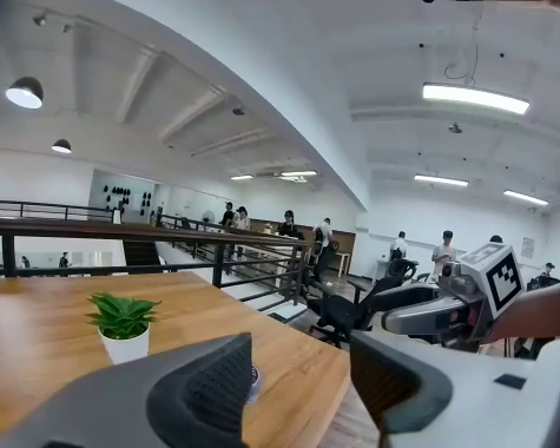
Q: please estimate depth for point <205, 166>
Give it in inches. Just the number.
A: 278.8
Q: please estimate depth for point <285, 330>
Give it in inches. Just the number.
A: 21.7
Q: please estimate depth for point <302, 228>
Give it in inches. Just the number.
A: 232.0
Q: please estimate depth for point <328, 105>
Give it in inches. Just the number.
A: 91.4
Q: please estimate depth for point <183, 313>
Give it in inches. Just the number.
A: 21.5
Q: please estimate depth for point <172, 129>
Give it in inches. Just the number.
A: 181.1
